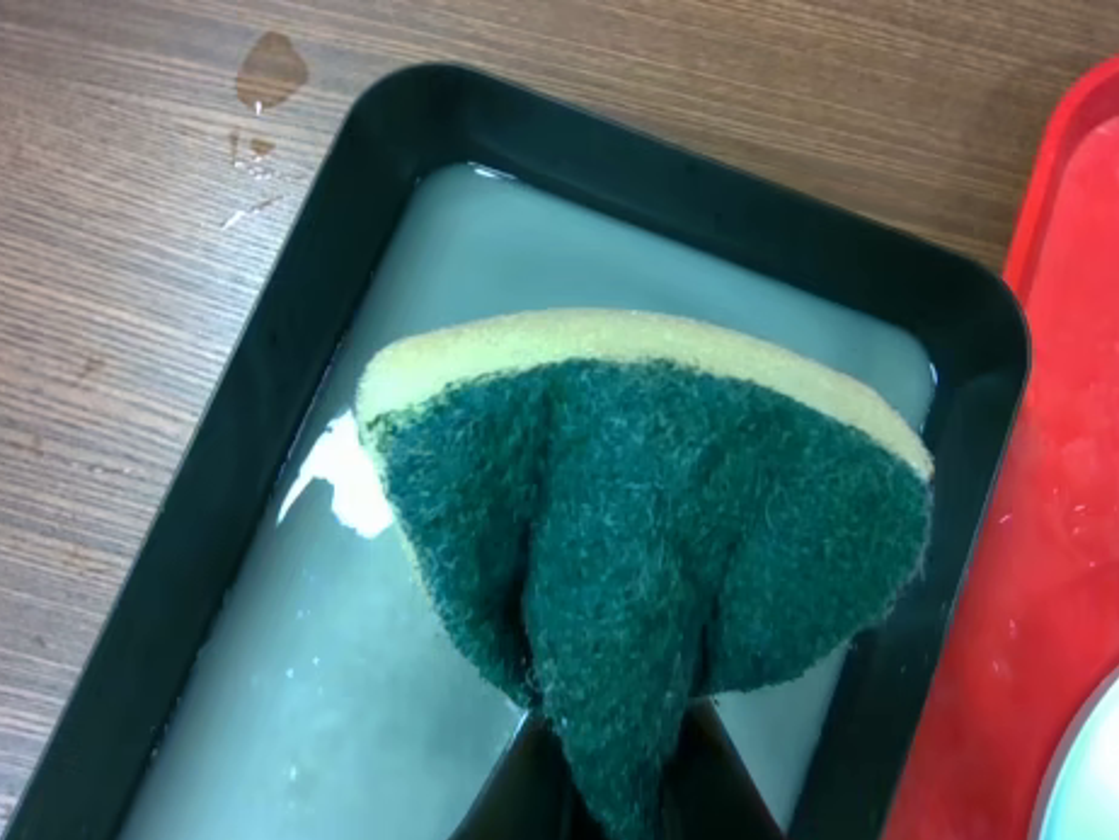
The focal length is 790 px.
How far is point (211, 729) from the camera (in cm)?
21.7
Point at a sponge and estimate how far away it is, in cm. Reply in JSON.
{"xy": [660, 485], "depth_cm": 6.8}
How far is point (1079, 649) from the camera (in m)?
0.227
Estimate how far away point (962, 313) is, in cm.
21.6
